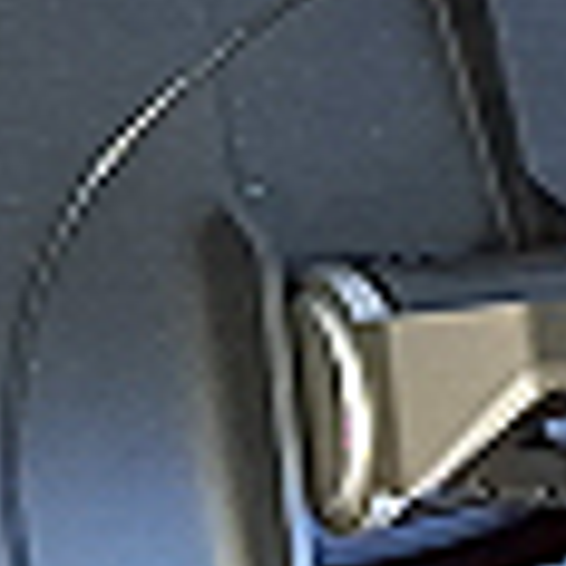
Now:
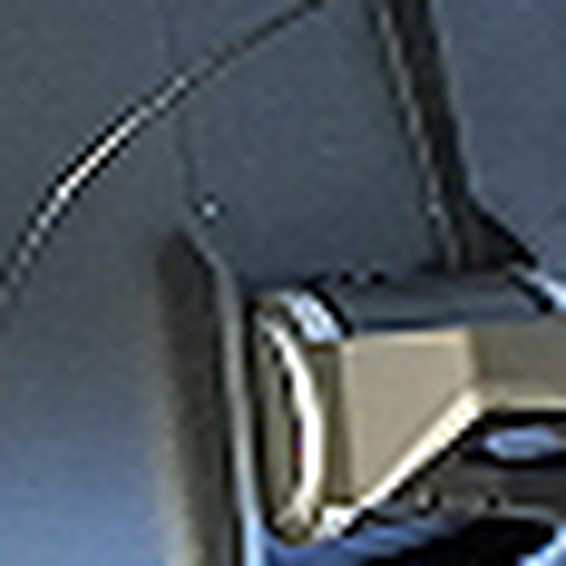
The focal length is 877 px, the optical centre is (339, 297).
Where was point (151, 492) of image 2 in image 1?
[192, 478]
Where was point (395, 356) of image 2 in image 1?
[447, 336]
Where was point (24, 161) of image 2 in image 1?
[61, 135]
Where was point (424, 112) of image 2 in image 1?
[474, 82]
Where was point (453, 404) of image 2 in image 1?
[511, 386]
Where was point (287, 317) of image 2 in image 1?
[335, 297]
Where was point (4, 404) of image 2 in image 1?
[44, 388]
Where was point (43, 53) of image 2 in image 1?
[79, 25]
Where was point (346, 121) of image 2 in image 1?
[394, 92]
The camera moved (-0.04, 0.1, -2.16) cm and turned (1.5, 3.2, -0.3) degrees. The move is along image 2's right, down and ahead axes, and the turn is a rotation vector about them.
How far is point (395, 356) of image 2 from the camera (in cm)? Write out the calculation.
Match in image 1: (447, 336)
Lens distortion: small
Without the rotation = (447, 336) rotated by (-1.5, -3.2, 0.3) degrees = (397, 359)
Parallax in y = 359 - 356 = 3 px, too small to triangulate
Depth by eye: about 36.5 cm
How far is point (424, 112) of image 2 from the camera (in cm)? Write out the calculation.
Match in image 1: (474, 82)
Lens distortion: small
Without the rotation = (474, 82) rotated by (-1.5, -3.2, 0.3) degrees = (425, 108)
Parallax in y = 108 - 112 = -4 px, too small to triangulate
Depth by eye: about 63.9 cm
